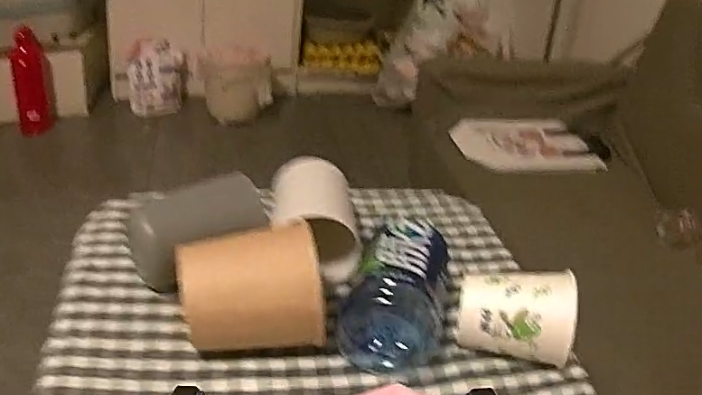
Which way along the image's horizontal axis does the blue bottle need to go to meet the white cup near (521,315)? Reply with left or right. right
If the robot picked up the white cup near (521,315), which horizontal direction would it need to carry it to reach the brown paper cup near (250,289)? left
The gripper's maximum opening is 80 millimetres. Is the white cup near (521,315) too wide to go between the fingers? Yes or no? no
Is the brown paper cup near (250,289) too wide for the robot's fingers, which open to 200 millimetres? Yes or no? no
